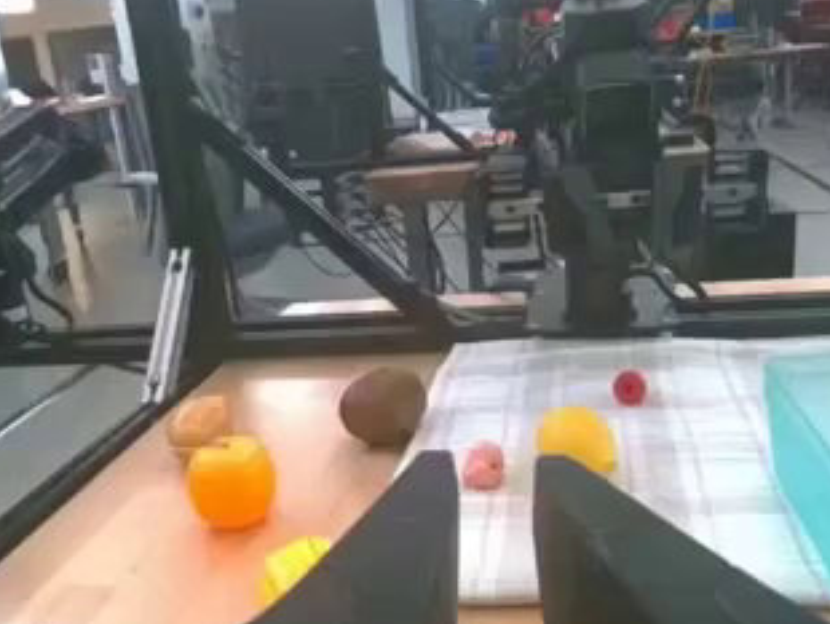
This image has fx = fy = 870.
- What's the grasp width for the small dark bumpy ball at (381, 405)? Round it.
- 6 cm wide.
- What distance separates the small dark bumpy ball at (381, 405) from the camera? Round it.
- Depth: 59 cm.
